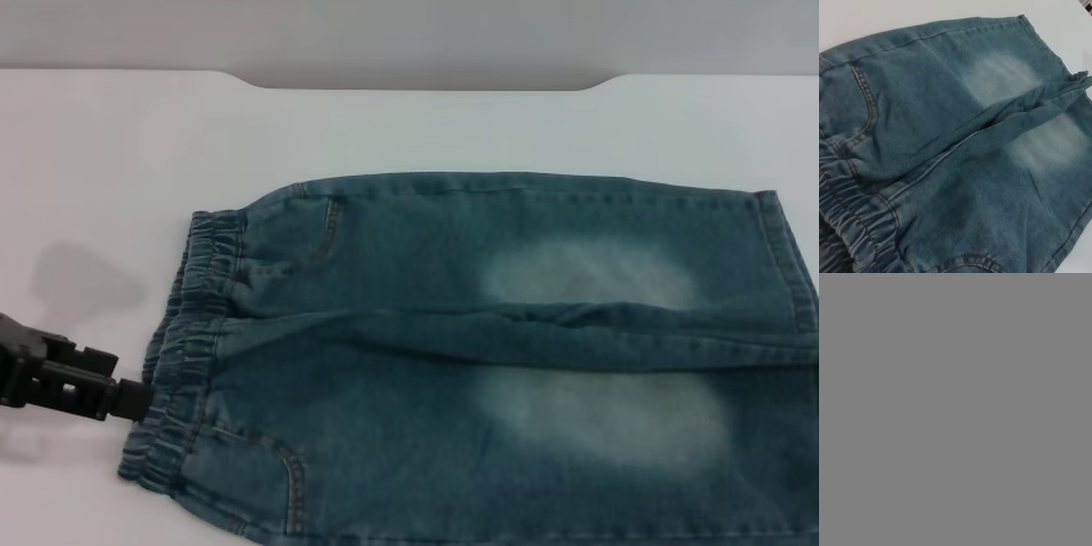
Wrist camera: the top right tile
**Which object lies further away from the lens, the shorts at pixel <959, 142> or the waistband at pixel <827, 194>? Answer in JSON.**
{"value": "shorts"}

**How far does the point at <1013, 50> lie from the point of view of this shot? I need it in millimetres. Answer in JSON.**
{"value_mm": 551}

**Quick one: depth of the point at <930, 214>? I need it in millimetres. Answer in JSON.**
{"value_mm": 323}

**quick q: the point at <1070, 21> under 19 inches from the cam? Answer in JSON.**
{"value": false}

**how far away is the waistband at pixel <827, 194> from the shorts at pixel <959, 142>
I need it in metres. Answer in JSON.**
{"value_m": 0.129}

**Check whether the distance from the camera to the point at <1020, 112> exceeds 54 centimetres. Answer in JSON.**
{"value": false}

